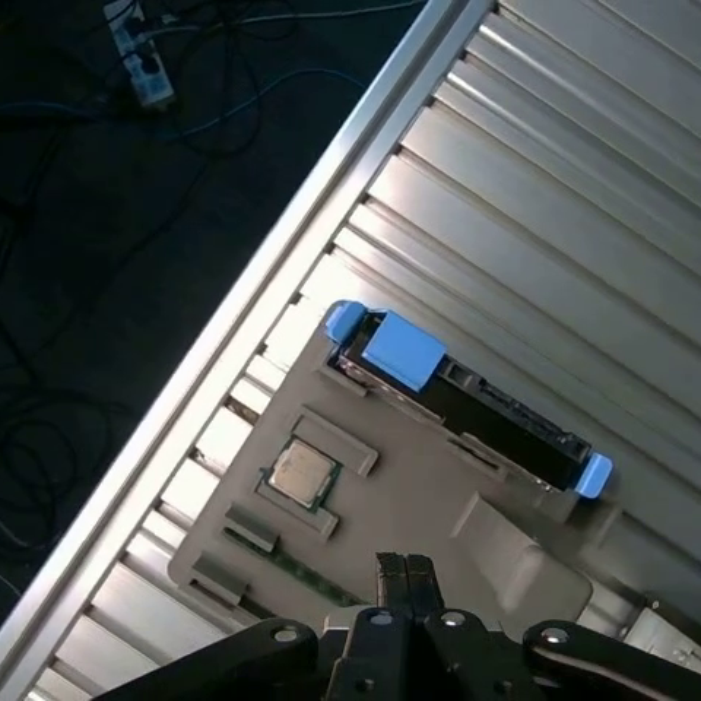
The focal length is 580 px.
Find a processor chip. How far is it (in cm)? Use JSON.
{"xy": [301, 475], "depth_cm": 35.4}
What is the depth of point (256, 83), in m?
1.19
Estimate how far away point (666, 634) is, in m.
0.35
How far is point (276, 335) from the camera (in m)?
0.38
